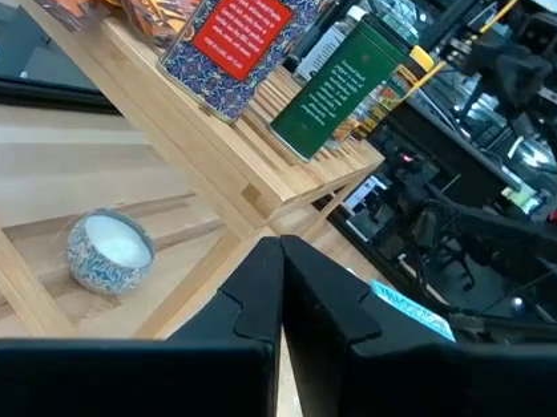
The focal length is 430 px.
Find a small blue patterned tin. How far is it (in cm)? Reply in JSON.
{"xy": [108, 276], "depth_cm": 29.2}
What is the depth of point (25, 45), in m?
1.68
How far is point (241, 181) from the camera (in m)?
0.18
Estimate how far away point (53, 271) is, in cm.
29.5
